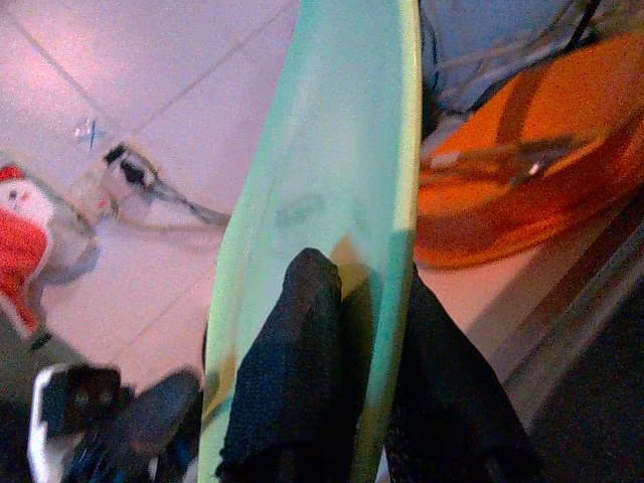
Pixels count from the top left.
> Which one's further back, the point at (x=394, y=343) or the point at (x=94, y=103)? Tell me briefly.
The point at (x=94, y=103) is further away.
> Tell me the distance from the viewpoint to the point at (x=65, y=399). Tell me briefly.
About 23.7cm.
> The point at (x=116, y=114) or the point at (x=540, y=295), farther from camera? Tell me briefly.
The farther one is the point at (x=116, y=114).
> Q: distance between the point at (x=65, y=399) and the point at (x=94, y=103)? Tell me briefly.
Approximately 60.6cm.
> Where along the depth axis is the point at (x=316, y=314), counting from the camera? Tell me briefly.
The point at (x=316, y=314) sits about 6.9cm away.
